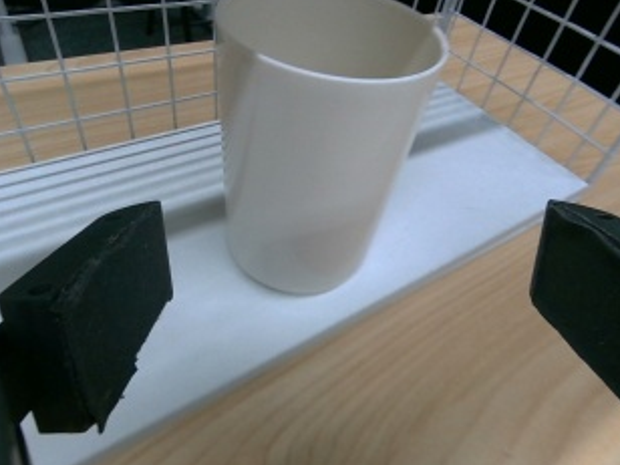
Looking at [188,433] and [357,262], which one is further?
[357,262]

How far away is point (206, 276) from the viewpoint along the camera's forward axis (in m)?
0.197

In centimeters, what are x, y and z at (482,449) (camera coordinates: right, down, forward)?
(6.9, 8.7, 17.1)

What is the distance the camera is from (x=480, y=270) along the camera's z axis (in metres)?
0.238

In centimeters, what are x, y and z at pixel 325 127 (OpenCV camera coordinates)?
(0.5, -3.1, 12.9)

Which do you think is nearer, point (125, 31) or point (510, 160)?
point (510, 160)

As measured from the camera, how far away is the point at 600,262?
0.244 feet

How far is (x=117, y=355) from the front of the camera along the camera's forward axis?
0.246 ft

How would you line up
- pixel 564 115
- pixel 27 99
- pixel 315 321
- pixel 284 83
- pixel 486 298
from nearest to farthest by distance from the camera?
pixel 284 83 < pixel 315 321 < pixel 486 298 < pixel 27 99 < pixel 564 115

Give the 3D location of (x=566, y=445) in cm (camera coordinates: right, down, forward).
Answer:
(10.7, 8.9, 17.7)

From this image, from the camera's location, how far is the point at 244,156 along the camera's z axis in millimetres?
150

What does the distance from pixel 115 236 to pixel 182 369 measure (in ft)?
0.340

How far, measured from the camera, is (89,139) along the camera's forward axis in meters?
0.264

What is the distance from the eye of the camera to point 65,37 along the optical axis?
5.734 ft

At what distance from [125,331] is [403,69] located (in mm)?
131

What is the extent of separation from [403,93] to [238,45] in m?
0.048

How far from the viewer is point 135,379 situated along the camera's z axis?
161 millimetres

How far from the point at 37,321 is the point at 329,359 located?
143mm

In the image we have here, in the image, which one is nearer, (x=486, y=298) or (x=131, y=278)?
(x=131, y=278)

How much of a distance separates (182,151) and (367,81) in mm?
165

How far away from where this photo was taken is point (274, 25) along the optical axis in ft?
0.515

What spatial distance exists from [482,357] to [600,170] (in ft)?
0.563

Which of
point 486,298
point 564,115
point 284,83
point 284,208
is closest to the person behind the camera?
point 284,83
